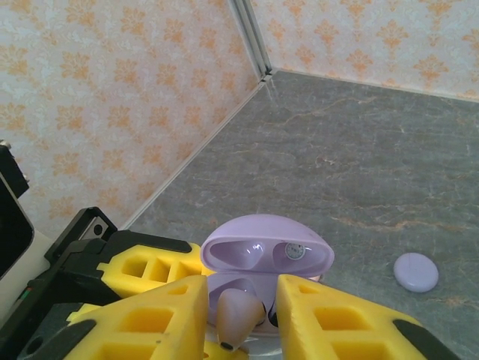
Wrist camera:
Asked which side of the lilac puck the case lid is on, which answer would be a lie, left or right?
Right

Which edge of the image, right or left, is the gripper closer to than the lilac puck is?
Left

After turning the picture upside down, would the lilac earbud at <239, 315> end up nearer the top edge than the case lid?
Yes

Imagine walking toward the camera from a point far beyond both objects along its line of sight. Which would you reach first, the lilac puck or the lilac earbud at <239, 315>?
The lilac puck

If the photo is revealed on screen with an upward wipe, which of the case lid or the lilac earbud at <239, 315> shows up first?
The lilac earbud

